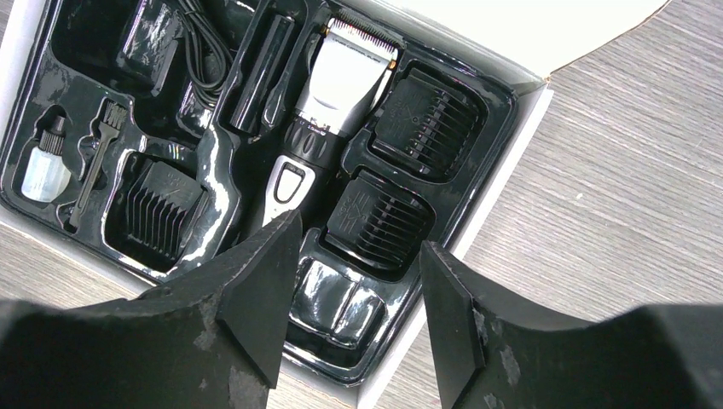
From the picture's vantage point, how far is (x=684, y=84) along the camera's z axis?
0.23 metres

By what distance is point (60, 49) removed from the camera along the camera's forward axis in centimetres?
20.8

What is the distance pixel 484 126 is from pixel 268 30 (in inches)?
4.98

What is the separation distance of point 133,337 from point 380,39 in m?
0.19

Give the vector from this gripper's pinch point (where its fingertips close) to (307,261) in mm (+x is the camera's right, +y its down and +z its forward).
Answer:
(-29, 15, 64)

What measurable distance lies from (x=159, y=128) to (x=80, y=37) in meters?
0.07

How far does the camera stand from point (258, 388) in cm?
9.5

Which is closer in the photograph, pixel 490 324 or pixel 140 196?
pixel 490 324

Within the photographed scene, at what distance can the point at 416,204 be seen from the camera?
0.661 ft

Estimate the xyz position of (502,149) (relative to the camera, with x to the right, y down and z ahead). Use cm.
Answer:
(7.2, -2.9, 19.0)

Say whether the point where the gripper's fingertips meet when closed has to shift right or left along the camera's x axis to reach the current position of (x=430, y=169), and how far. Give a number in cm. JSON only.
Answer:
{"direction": "right", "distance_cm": 4.0}

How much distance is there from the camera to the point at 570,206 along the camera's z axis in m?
0.24

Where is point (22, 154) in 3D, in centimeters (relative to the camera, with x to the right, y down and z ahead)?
(-20.3, -3.0, 21.7)

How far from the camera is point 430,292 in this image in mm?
126

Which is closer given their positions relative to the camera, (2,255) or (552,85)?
(552,85)

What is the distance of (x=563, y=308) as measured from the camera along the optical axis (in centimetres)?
25.3

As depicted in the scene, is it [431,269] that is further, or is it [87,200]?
[87,200]

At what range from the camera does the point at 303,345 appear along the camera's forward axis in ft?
0.73

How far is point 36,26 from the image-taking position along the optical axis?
0.659ft

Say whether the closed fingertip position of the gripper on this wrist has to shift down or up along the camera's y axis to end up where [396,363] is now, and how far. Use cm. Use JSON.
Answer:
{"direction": "down", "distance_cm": 7.2}

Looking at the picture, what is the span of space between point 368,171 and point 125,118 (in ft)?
0.47

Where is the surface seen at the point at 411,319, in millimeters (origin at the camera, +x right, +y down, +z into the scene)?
(26, 63, 203)

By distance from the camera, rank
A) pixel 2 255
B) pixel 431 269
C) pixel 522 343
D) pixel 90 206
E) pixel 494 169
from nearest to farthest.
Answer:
pixel 522 343
pixel 431 269
pixel 494 169
pixel 90 206
pixel 2 255

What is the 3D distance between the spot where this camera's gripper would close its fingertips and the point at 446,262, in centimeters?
4.5

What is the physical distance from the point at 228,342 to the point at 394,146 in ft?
0.48

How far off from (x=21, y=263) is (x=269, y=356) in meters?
0.31

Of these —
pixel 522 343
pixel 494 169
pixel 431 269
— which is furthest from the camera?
pixel 494 169
